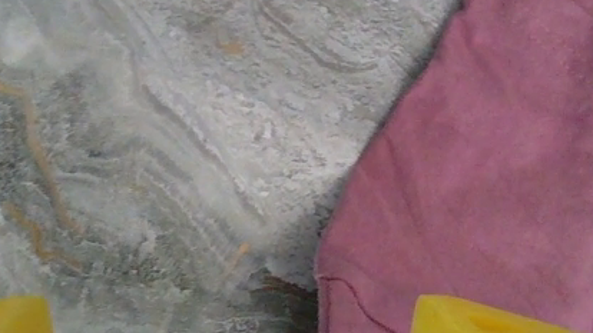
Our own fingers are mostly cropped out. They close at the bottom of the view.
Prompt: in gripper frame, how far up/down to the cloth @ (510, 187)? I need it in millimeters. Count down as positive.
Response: 42

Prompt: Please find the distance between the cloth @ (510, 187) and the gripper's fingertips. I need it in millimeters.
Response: 157

